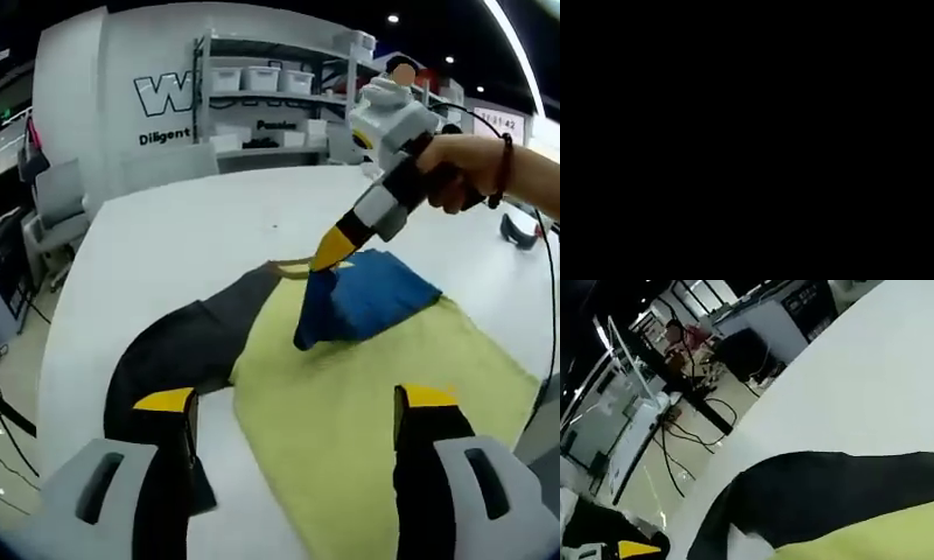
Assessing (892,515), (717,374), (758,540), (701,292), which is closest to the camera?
(892,515)

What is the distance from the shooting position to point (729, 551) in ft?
0.929

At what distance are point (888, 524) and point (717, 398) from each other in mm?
3051

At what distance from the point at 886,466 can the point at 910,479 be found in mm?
32

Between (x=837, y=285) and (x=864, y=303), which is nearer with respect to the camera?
(x=864, y=303)

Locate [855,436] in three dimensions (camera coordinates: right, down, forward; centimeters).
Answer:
(13.5, 1.9, 27.2)

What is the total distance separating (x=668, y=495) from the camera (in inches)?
94.59

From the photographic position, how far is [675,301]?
5.732 metres

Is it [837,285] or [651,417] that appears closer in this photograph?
[651,417]

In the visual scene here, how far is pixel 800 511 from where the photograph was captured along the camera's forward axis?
0.247 metres

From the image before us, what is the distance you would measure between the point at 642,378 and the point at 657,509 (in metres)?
2.333

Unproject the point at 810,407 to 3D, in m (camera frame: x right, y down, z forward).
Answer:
(0.102, -0.021, 0.371)

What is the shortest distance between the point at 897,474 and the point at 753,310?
6.874ft

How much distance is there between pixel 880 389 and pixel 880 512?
189 mm

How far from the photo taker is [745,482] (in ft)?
1.053

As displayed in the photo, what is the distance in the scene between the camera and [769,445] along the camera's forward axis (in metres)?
0.375

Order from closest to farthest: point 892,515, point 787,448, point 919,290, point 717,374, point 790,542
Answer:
point 892,515 < point 790,542 < point 787,448 < point 919,290 < point 717,374

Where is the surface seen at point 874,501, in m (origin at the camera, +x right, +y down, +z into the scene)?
(0.123, 0.078, 0.195)

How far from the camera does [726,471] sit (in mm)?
408

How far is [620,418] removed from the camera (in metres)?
5.420

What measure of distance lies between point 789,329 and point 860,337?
5.415ft

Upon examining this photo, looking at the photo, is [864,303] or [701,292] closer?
[864,303]

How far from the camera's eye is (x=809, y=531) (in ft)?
0.733
